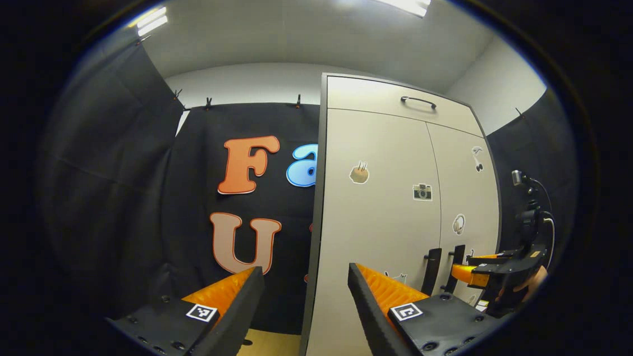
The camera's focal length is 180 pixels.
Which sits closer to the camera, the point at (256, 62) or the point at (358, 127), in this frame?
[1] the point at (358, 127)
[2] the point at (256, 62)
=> 1
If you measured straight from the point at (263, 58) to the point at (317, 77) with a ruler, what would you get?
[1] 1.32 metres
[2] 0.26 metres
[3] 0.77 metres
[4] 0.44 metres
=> 3
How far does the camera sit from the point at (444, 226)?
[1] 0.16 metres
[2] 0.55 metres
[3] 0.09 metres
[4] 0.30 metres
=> 4
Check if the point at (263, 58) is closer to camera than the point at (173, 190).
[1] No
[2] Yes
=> 1
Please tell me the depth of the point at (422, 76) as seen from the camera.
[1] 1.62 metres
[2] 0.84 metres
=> 1
